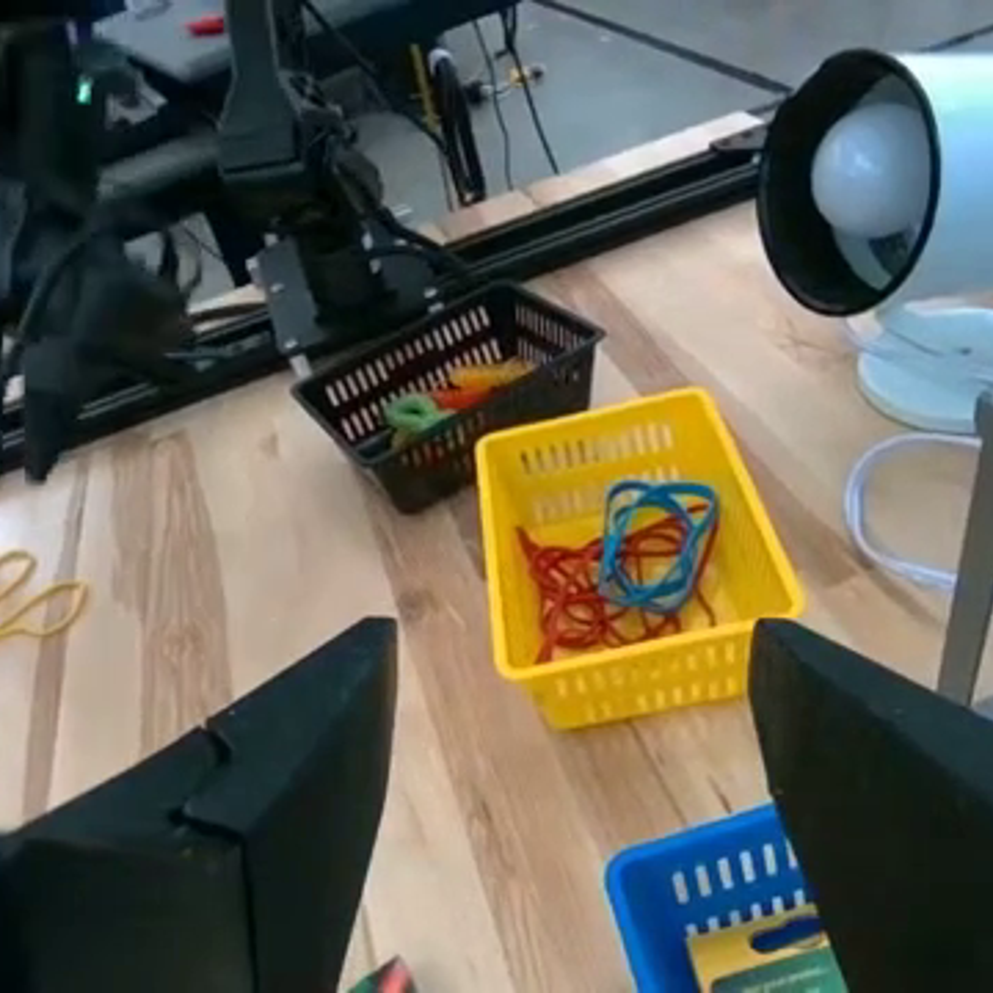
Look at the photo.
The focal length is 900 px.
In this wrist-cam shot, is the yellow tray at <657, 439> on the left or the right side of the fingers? Right.
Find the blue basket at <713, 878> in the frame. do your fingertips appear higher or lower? Higher.
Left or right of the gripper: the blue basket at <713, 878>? Right.
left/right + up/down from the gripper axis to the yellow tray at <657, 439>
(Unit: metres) Right by 0.072 metres; down by 0.073 metres.
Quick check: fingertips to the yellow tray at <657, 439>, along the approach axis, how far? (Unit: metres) ~0.328 metres.
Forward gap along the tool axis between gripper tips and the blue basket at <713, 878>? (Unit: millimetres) ~115 millimetres.
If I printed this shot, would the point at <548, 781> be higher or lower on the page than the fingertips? Lower.
